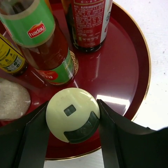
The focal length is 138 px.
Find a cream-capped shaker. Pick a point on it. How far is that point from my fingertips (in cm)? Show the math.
Where the fingertips would meet: pixel (74, 103), depth ≈ 14.9 cm
Cream-capped shaker: pixel (72, 120), depth ≈ 12.0 cm
Forward = object depth - fingertip depth = 12.0 - 14.9 = -2.9 cm
Right of the fingertips ≈ -0.1 cm
Down from the fingertips ≈ 1.1 cm
Total distance = sqrt(forward^2 + right^2 + down^2) = sqrt((-2.9)^2 + (-0.1)^2 + 1.1^2) = 3.1 cm
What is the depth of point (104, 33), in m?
0.208
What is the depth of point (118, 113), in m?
0.221
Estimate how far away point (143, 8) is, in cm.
27.2
